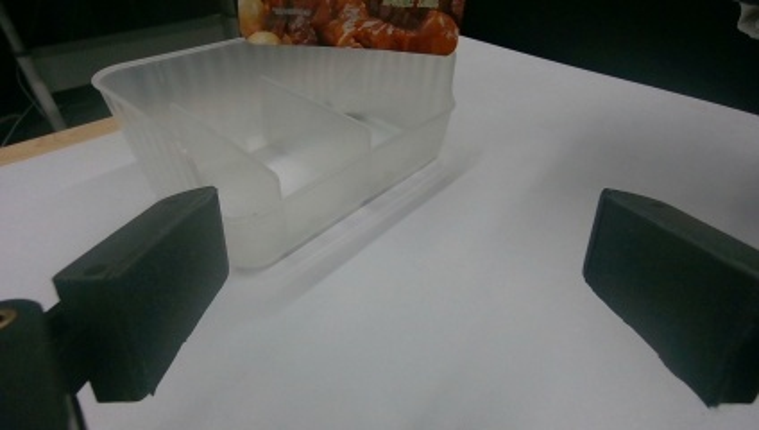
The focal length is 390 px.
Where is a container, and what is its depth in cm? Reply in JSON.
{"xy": [299, 126], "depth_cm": 31.0}
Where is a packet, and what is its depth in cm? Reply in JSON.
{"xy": [412, 25], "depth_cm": 29.7}
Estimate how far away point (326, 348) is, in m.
0.20
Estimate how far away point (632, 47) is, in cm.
65.7
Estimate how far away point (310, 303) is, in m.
0.23
